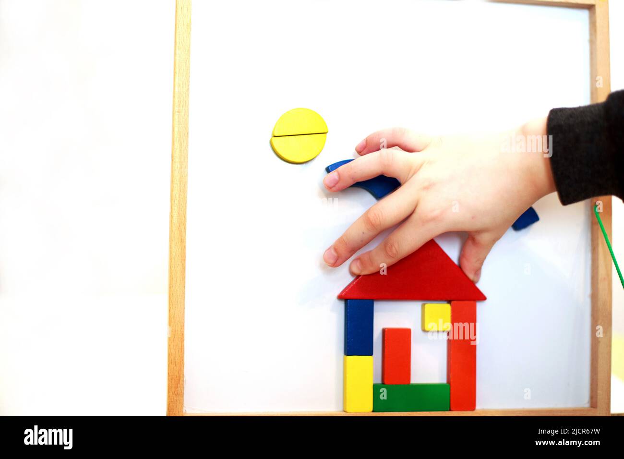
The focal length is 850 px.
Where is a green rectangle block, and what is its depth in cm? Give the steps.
Location: (411, 397)
Endpoints: (372, 398), (450, 396)
Apparent size = √((450 − 372)² + (398 − 396)²) = 78 px
Physical size ≈ 4.8 cm
Distance from the camera = focal length × physical size / apparent size = 850 × 4.8 / 78 = 52.3 cm
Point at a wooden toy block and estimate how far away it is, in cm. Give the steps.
Location: (415, 279)
Endpoints: (341, 292), (467, 276)
Apparent size = √((467 − 341)² + (292 − 276)²) = 127 px
Physical size ≈ 8.0 cm
Distance from the camera = focal length × physical size / apparent size = 850 × 8.0 / 127 = 53.5 cm
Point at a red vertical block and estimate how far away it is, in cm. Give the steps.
Location: (462, 356)
Endpoints: (462, 409), (463, 301)
Apparent size = √((463 − 462)² + (409 − 301)²) = 108 px
Physical size ≈ 6.9 cm
Distance from the camera = focal length × physical size / apparent size = 850 × 6.9 / 108 = 54.3 cm
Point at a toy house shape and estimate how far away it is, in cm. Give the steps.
Location: (412, 287)
Endpoints: (382, 409), (440, 247)
Apparent size = √((440 − 382)² + (409 − 247)²) = 172 px
Physical size ≈ 10.9 cm
Distance from the camera = focal length × physical size / apparent size = 850 × 10.9 / 172 = 53.9 cm
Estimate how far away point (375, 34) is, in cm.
54.8
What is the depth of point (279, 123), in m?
0.531
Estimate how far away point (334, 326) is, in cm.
53.3
